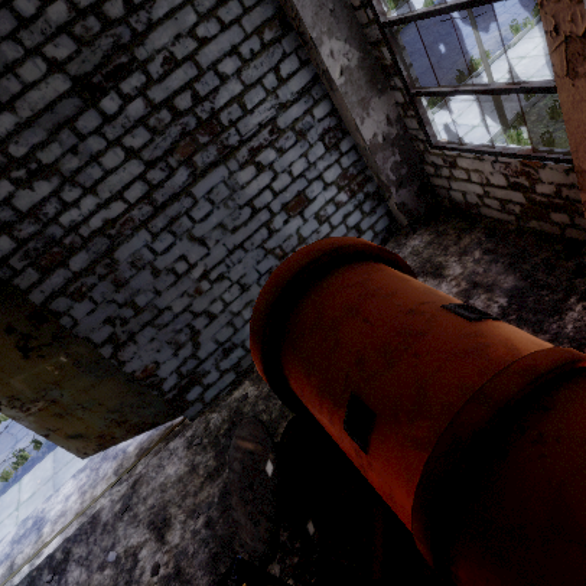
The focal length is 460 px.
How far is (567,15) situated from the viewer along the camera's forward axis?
355cm

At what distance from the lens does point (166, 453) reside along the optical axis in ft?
27.8

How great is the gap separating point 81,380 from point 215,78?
5.46m

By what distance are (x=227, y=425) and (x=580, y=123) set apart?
674 centimetres

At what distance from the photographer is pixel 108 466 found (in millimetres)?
9487

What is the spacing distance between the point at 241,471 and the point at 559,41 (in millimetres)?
5473

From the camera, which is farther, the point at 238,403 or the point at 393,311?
the point at 238,403

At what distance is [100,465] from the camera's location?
9858 mm

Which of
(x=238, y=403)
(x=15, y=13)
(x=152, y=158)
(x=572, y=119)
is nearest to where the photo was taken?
(x=572, y=119)

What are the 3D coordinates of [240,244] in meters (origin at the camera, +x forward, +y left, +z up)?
(7.94, 0.85, 0.79)

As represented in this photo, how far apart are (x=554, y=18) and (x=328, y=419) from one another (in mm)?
4022

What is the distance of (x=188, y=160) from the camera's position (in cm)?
720

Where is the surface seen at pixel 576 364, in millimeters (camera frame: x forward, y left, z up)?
(3160, -2071, -525)

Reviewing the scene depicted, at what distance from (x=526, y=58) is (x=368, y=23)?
7931mm

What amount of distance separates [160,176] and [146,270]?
145cm

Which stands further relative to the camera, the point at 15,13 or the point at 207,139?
the point at 207,139

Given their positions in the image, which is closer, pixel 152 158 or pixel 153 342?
pixel 152 158

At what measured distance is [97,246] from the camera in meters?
7.07

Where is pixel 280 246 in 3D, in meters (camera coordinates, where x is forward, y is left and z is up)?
(8.25, 0.18, 0.80)

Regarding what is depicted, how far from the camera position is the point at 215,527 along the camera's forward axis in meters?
6.62

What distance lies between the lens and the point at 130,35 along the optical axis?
6.43 meters

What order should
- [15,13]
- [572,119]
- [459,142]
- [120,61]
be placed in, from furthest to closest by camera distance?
[459,142] > [120,61] > [15,13] > [572,119]

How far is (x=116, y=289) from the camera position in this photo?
7.37m
